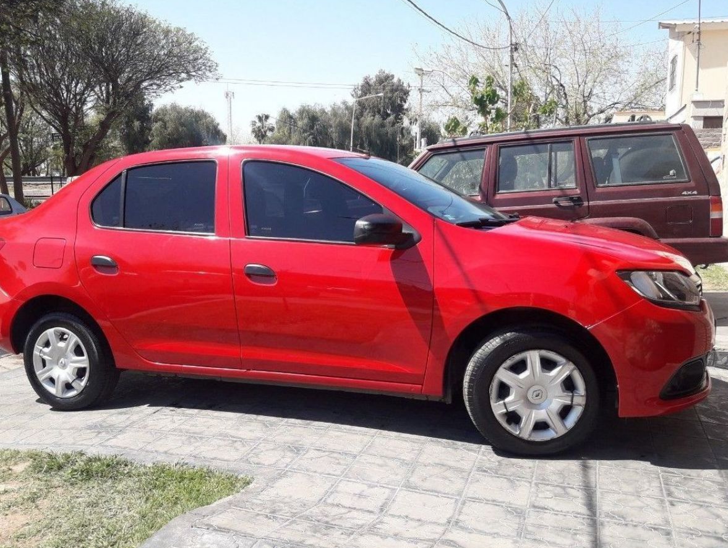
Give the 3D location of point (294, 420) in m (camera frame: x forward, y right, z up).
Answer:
(4.74, -0.43, -0.90)

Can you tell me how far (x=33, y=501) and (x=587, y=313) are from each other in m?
2.84

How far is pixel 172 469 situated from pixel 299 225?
1.54 meters

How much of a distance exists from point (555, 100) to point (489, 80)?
405 inches

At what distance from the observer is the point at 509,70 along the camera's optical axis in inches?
902

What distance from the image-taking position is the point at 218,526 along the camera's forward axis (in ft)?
10.5

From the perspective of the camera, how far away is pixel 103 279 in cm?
485

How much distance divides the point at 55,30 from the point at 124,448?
92.4 feet

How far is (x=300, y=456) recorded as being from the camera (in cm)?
412

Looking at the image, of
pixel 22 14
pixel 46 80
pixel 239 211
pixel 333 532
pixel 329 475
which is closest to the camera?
pixel 333 532

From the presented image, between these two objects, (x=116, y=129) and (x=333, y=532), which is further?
(x=116, y=129)

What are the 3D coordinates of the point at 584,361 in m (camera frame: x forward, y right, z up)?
(3.99, 1.14, -0.45)

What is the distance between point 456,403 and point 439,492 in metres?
1.51

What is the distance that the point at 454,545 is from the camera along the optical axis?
3148mm

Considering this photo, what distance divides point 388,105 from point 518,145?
6924cm

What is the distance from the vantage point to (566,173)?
7082 millimetres

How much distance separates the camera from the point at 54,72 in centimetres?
3441

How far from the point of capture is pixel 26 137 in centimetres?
5307

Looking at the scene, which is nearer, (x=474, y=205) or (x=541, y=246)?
(x=541, y=246)

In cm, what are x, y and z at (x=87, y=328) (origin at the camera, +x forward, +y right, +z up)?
(498, -180, -35)

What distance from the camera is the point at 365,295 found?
4.25m

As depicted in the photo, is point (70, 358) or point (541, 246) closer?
point (541, 246)

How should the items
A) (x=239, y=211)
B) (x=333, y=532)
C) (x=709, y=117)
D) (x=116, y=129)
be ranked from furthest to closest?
(x=116, y=129) → (x=709, y=117) → (x=239, y=211) → (x=333, y=532)
